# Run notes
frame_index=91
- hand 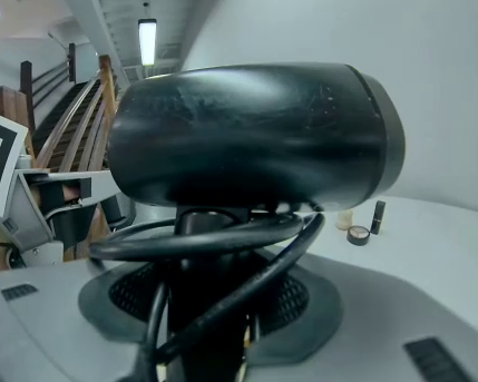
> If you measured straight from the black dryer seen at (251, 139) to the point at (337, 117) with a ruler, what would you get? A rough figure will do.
About 39 millimetres.
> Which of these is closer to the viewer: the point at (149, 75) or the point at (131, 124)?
The point at (131, 124).
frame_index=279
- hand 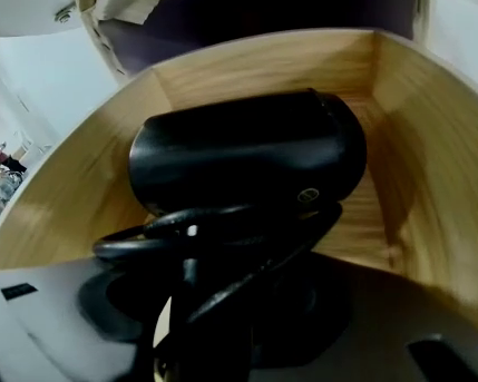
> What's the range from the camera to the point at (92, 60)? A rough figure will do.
About 492 millimetres.
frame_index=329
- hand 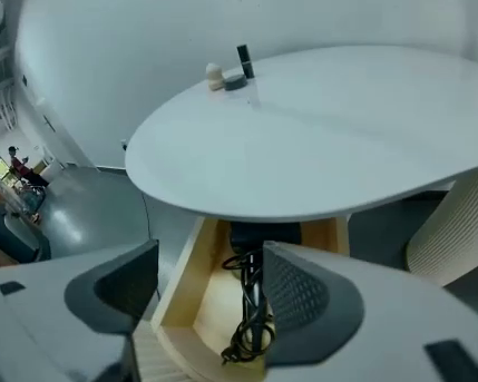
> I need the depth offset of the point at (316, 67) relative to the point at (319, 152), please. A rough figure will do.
About 149 millimetres.
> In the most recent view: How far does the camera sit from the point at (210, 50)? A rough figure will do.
About 502 millimetres.
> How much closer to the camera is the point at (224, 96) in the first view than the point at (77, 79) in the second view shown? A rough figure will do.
536 millimetres.
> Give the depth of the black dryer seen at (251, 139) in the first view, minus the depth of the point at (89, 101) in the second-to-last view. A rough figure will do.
-689 millimetres.
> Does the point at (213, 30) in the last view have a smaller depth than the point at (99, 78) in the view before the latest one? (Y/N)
Y.
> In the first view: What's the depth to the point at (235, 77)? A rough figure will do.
About 67 millimetres.
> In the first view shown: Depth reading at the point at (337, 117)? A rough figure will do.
About 65 millimetres.
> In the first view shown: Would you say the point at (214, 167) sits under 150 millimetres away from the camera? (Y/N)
Y.
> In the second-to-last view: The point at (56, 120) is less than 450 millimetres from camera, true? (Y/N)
N.
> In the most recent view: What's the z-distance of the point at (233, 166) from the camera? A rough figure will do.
About 146 millimetres.
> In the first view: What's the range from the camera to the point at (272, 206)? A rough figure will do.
About 90 millimetres.
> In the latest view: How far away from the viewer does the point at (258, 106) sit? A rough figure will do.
About 216 millimetres.
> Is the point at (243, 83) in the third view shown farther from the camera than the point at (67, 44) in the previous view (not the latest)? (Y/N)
N.
